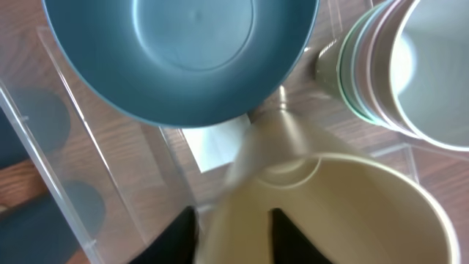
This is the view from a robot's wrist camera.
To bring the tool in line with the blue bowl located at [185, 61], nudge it left.
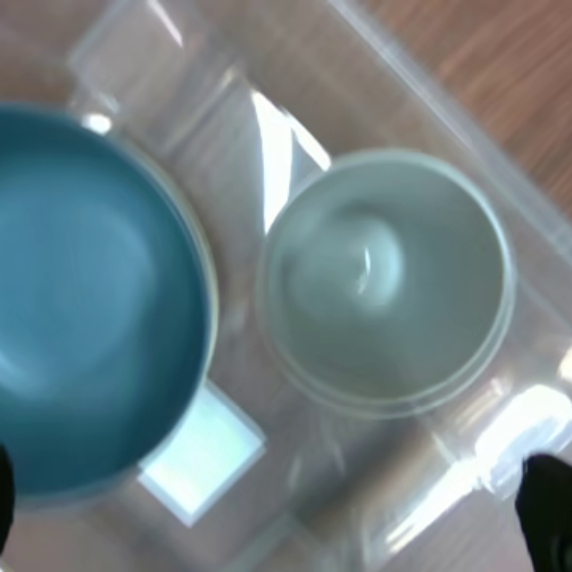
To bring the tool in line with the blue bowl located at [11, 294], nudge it left.
